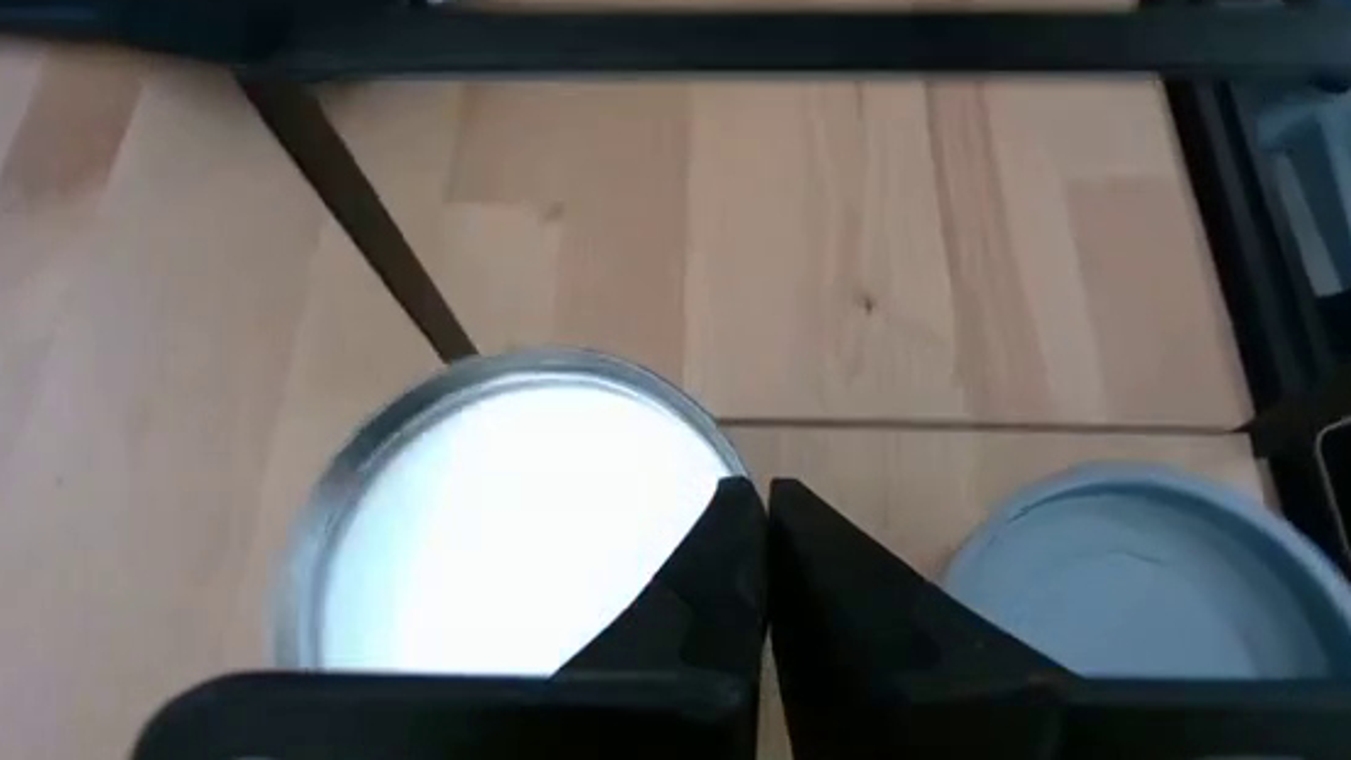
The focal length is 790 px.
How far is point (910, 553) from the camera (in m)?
0.200
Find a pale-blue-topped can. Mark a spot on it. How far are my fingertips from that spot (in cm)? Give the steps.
Where the fingertips would meet: at (756, 511), depth ≈ 11.0 cm
Pale-blue-topped can: at (1166, 585), depth ≈ 11.8 cm
Forward = object depth - fingertip depth = 11.8 - 11.0 = 0.8 cm
Right of the fingertips ≈ 6.3 cm
Down from the fingertips ≈ 1.3 cm
Total distance = √(forward² + right² + down²) = √(0.8² + 6.3² + 1.3²) = 6.5 cm
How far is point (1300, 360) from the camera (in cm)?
26.1
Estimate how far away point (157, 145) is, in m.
0.322
